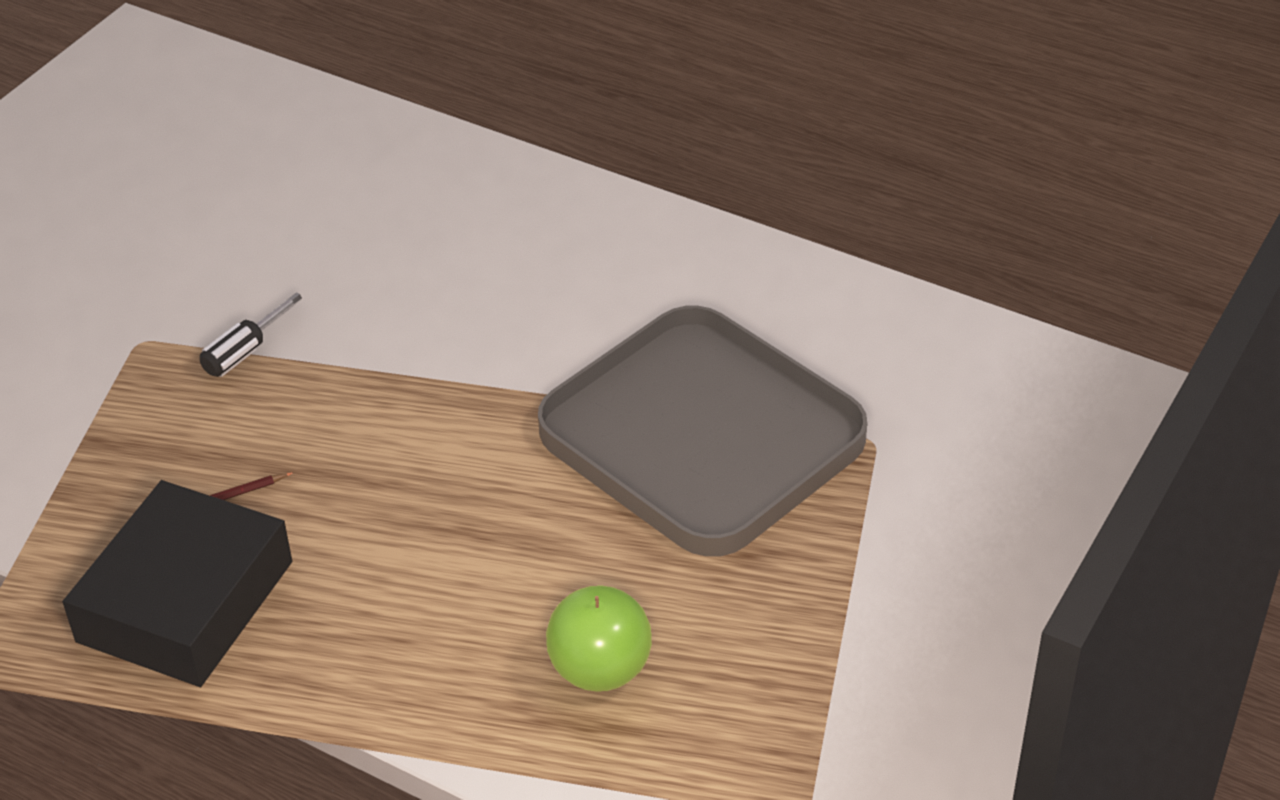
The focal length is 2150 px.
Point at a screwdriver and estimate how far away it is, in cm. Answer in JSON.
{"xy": [240, 341], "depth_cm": 176.4}
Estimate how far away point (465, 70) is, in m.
3.19
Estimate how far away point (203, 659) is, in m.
1.53
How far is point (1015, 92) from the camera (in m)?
3.12
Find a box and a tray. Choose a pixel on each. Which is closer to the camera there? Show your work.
Box: at (179, 582), depth ≈ 154.5 cm
Tray: at (702, 429), depth ≈ 170.9 cm
Comparison: 154.5 < 170.9
Answer: box
